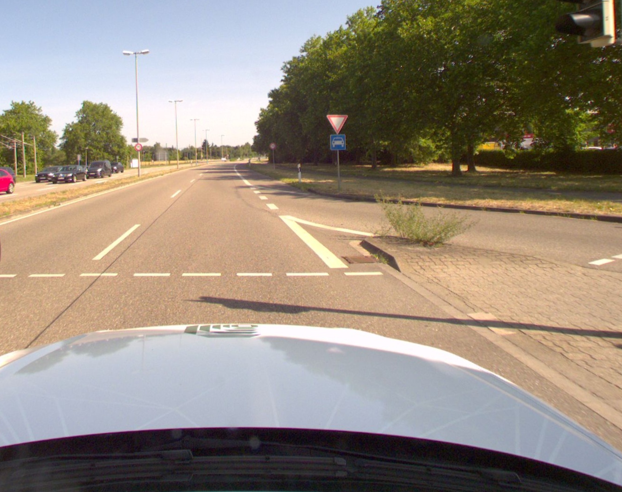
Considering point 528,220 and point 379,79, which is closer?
point 528,220

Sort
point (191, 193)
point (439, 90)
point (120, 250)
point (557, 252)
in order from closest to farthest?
point (120, 250)
point (557, 252)
point (191, 193)
point (439, 90)

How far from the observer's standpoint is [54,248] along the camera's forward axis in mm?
7460

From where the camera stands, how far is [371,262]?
22.5 ft

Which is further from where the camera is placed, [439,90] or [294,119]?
[294,119]

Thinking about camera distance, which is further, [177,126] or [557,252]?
[177,126]

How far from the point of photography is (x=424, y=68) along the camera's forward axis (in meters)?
32.7

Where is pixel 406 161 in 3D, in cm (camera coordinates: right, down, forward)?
(1211, -1136, 6355)

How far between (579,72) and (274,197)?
13141mm

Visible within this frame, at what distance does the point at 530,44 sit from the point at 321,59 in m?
27.5

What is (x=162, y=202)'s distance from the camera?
15.5m

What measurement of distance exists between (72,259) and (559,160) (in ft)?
133

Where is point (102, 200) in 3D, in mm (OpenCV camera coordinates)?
(-8094, -1586, 16304)

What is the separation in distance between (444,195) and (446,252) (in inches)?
356

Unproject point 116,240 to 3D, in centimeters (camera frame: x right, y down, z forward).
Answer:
(-372, -4, 820)

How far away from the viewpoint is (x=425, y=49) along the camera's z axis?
94.2 ft

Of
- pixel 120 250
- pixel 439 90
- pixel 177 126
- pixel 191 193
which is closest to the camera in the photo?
pixel 120 250

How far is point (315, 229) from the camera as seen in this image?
9818 mm

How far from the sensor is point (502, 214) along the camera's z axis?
12.0m

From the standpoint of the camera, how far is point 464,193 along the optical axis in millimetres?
16755

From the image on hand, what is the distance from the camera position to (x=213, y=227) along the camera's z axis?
9.86 m

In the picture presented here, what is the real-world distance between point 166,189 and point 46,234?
46.1 ft

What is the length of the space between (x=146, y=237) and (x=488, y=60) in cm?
2574
